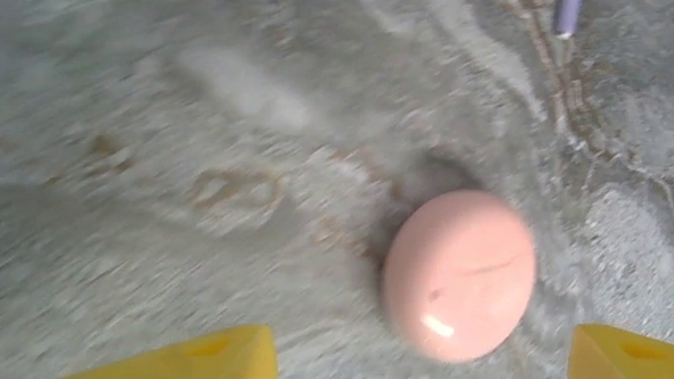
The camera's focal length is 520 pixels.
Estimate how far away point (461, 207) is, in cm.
14.3
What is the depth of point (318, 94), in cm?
13.4
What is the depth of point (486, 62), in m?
0.164
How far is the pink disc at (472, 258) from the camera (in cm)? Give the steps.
Physical size: about 4.6 cm
Opposite edges: (408, 338), (512, 210)
Size in the image = sqrt((512 - 408)^2 + (338 - 210)^2) = 165 px
Distance = focal length * physical size / size in the image = 520 * 4.6 / 165 = 14.5 cm
